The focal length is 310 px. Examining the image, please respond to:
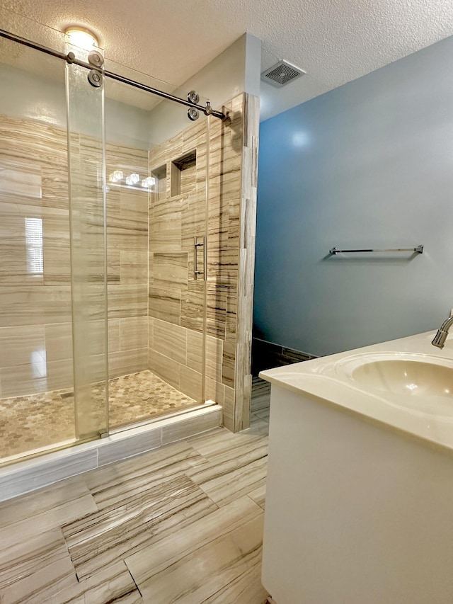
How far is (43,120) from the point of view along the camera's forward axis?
2.29m

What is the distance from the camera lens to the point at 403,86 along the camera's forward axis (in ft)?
6.59

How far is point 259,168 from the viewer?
311 centimetres

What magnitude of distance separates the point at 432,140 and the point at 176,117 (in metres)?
1.74

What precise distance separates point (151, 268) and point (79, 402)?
1.40 m

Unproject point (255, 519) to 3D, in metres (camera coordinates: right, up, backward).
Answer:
(0.12, -0.92, -1.33)

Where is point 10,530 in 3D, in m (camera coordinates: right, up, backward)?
(-0.86, -0.90, -1.24)

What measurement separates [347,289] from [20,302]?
2469 mm

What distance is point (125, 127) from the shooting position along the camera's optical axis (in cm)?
259

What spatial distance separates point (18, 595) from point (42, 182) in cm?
238

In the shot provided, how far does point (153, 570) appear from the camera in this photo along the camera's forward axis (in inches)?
42.8

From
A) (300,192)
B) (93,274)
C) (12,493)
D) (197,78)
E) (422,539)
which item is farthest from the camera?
(300,192)

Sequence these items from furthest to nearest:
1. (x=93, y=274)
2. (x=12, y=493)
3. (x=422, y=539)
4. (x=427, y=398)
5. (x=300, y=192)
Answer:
1. (x=300, y=192)
2. (x=93, y=274)
3. (x=12, y=493)
4. (x=427, y=398)
5. (x=422, y=539)

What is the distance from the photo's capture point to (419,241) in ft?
6.50

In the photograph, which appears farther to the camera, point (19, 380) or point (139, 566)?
point (19, 380)

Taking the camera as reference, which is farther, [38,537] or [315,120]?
[315,120]

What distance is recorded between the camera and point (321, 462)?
0.77m

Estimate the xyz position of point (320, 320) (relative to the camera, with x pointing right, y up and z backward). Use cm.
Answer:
(80, -15, -263)

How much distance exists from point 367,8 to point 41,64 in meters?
2.04

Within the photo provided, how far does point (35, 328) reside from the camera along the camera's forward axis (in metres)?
2.40

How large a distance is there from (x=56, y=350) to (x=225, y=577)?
6.65 feet

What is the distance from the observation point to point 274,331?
3.09 m

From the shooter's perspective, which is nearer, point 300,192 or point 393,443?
point 393,443
